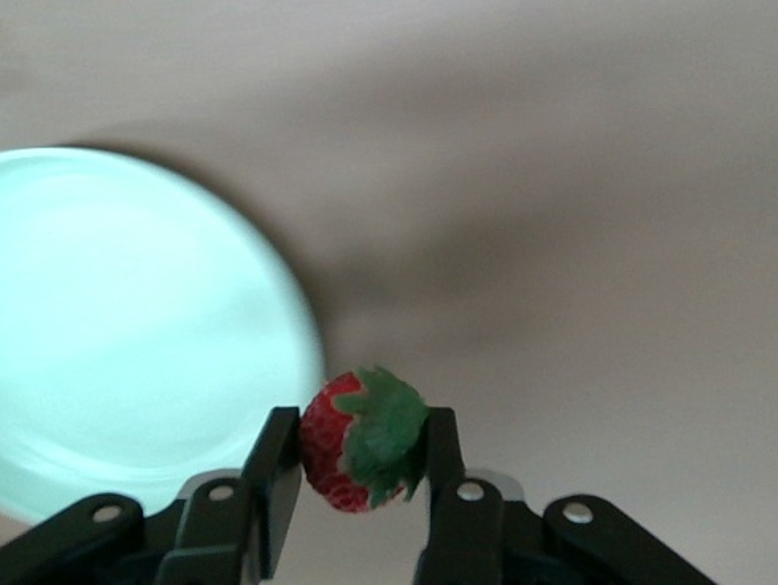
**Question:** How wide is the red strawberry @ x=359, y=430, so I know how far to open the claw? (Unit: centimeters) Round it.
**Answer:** 3 centimeters

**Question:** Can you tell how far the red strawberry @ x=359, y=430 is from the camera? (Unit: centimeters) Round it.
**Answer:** 14 centimeters

